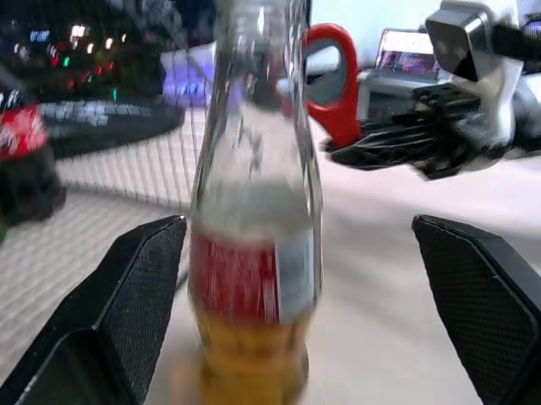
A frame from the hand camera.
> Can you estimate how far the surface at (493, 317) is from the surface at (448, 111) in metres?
0.189 metres.
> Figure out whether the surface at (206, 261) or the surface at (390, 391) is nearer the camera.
The surface at (206, 261).
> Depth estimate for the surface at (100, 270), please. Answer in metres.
0.067 metres.
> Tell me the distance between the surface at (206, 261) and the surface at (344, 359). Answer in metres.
0.112 metres.
